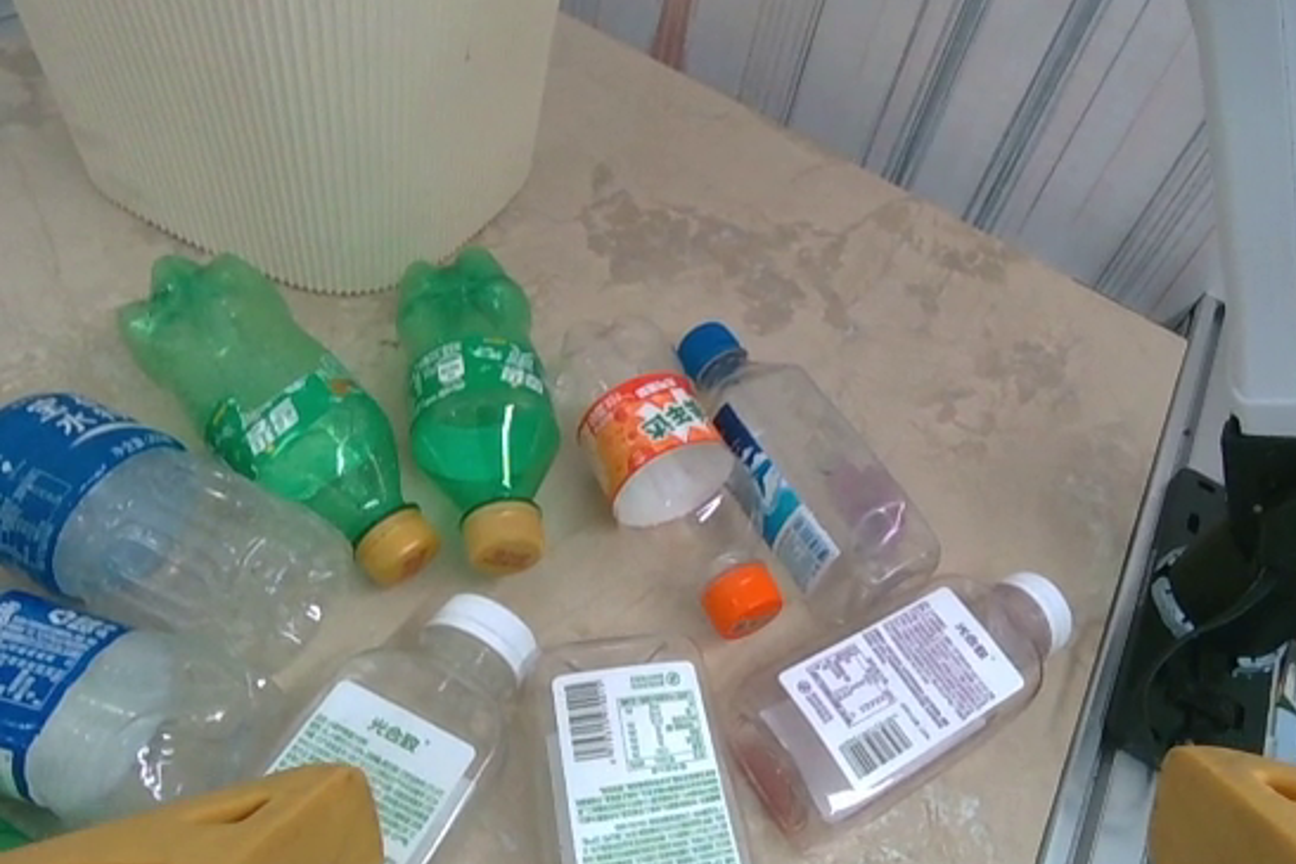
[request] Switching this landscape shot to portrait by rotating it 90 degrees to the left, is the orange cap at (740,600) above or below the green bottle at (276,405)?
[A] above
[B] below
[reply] [A] above
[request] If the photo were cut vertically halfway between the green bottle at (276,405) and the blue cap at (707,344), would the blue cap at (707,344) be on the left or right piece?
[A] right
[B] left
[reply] [A] right
